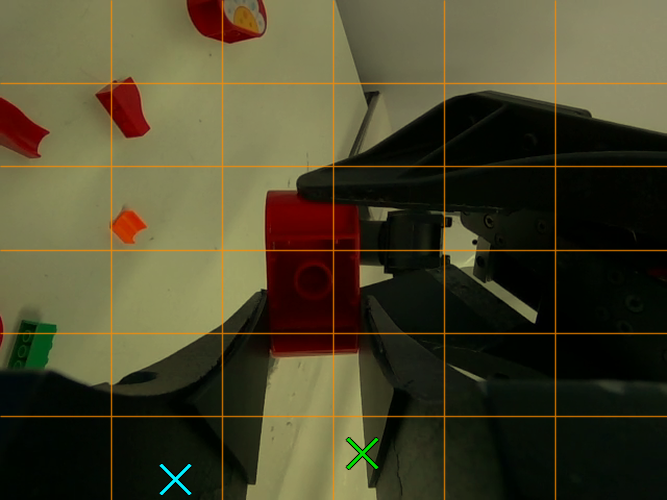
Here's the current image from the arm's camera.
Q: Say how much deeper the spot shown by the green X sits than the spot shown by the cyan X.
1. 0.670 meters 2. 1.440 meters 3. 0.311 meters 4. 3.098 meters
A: 1. 0.670 meters
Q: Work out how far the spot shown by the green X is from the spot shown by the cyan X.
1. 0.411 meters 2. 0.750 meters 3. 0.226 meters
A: 2. 0.750 meters
